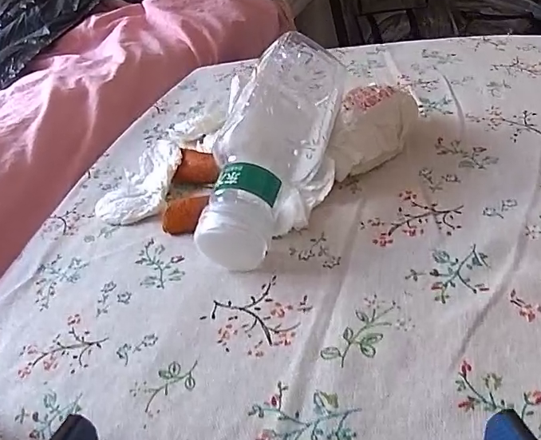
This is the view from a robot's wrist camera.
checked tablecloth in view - No.
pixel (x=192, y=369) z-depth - 221 mm.
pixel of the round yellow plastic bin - Can't see any round yellow plastic bin.
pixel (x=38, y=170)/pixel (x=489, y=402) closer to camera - Pixel (x=489, y=402).
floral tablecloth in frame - Yes.
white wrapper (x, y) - (x=374, y=128)
